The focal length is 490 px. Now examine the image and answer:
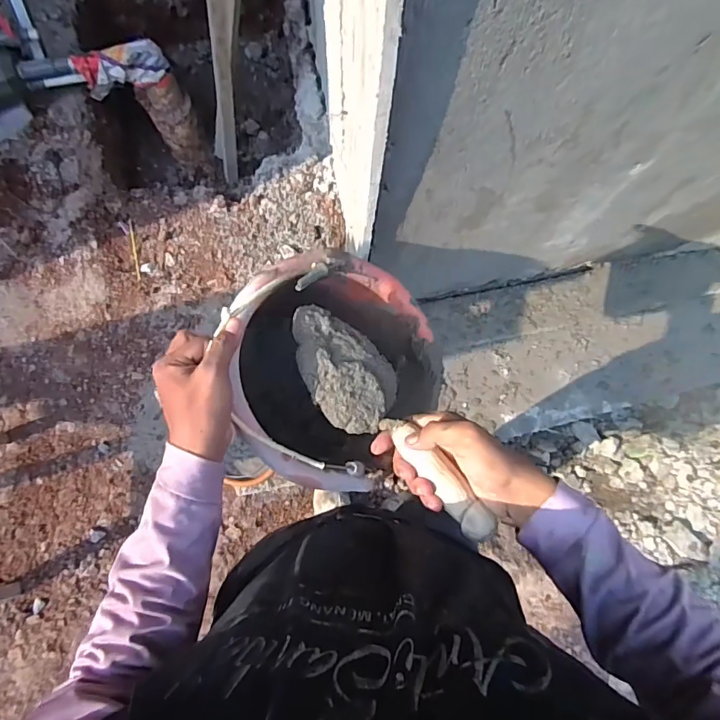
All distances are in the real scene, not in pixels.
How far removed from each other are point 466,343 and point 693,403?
0.69 meters

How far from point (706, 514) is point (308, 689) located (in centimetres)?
163.0

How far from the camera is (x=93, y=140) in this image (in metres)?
1.66

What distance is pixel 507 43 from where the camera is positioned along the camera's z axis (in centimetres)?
58.0

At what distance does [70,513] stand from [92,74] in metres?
1.38

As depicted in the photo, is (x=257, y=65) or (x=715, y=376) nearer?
(x=715, y=376)

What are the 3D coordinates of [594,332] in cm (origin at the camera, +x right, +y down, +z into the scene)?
(70.4, -8.2, 151.5)

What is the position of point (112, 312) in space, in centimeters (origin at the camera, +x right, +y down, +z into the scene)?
(-79.1, -15.0, 152.0)

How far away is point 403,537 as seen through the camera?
1.403 feet

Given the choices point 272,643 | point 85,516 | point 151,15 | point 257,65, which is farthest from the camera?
point 257,65

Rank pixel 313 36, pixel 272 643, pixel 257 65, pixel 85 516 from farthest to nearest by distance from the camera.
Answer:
pixel 257 65 → pixel 313 36 → pixel 85 516 → pixel 272 643

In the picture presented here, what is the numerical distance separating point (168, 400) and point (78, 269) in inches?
54.56

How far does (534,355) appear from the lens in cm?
153.6

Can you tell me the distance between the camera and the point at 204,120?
6.545 feet

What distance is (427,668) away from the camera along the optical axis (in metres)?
0.28

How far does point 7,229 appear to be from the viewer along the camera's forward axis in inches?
60.36

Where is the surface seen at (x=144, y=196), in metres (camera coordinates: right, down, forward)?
(-0.739, -0.560, 1.654)

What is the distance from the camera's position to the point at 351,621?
0.33m

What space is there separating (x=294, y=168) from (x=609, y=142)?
108.4 centimetres

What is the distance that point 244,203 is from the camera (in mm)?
1627

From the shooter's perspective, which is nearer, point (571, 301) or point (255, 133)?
point (571, 301)

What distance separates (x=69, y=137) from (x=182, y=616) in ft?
5.72

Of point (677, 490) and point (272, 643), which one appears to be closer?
point (272, 643)
